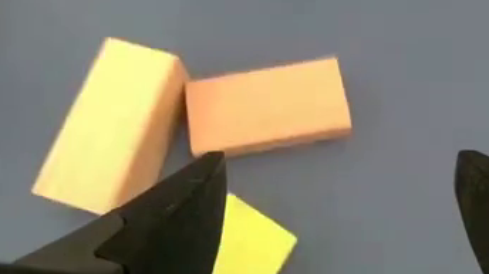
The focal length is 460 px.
In a horizontally flipped copy of this photo, which side would the block near x=108, y=152 be on compared with the yellow-green cube near x=256, y=242, right or left?
Answer: right
In a horizontally flipped, selfie-style version of this photo, is the block near x=108, y=152 on the left or right?
Answer: right
